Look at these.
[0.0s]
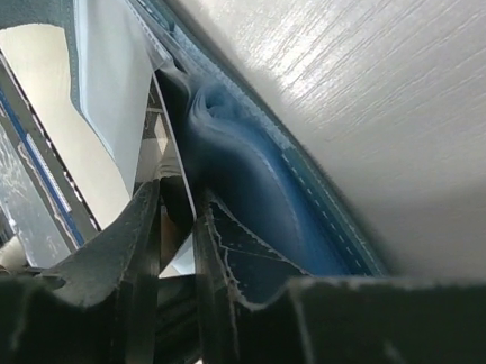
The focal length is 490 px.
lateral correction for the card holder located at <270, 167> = Right 2.1 cm
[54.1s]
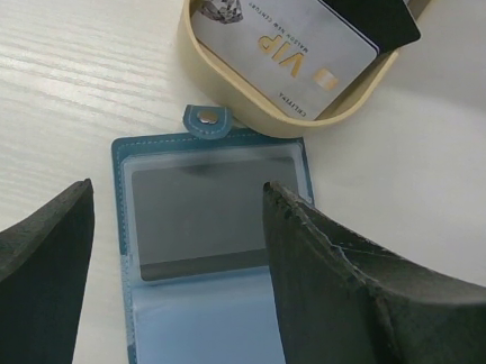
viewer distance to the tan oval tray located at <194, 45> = 22.8 cm
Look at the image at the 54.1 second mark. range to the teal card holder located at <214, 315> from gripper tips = 10.9 cm
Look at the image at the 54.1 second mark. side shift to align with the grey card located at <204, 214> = Right 1.3 cm
